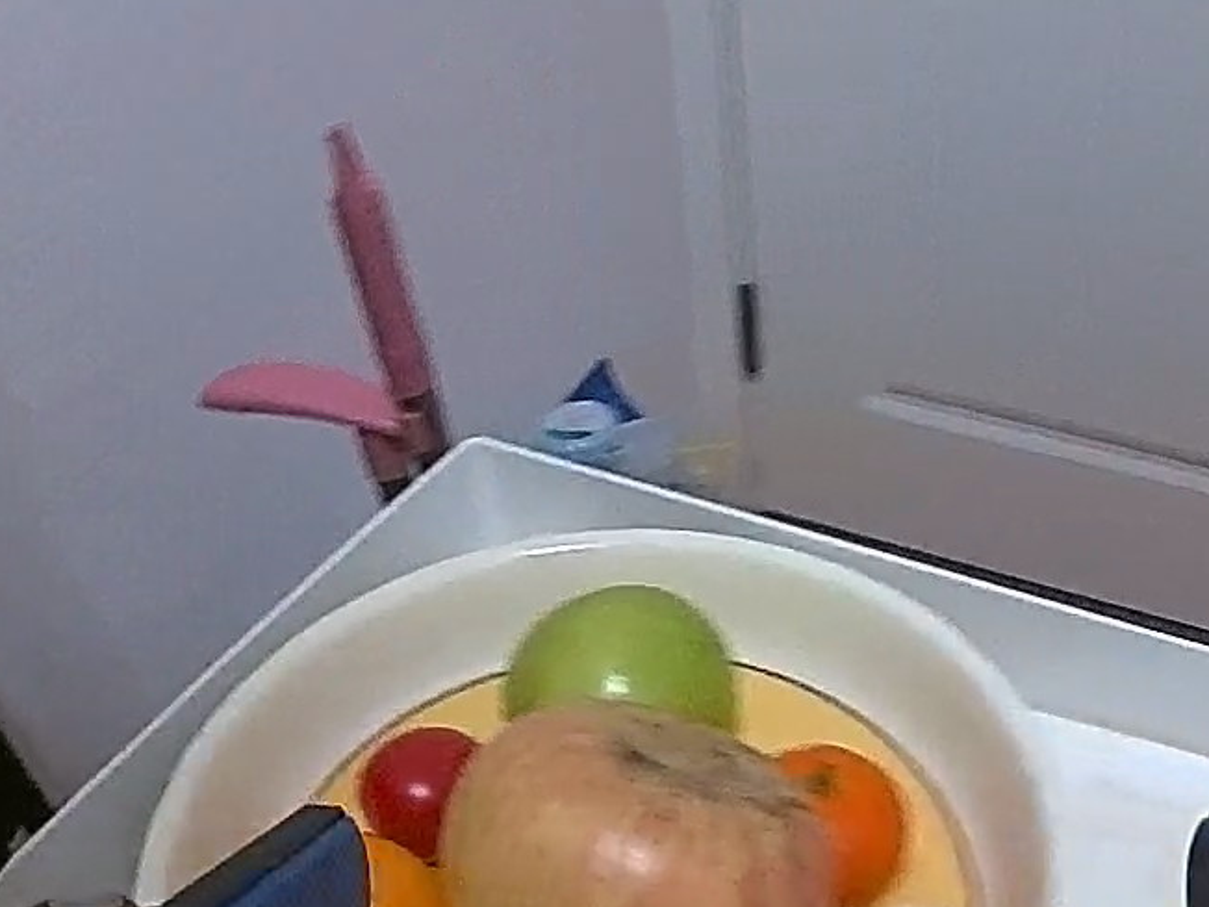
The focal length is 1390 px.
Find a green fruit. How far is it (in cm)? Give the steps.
Location: (620, 640)
Endpoints: (515, 647), (730, 660)
Size in pixels = sqrt((730 - 515)^2 + (660 - 647)^2) = 215 px
Actual size: about 4.9 cm
Depth = focal length * actual size / size in pixels = 1390 * 4.9 / 215 = 31.7 cm
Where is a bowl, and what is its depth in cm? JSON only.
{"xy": [796, 616], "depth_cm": 35.2}
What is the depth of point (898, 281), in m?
1.357
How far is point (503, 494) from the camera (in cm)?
39.4
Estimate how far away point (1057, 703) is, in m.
0.342
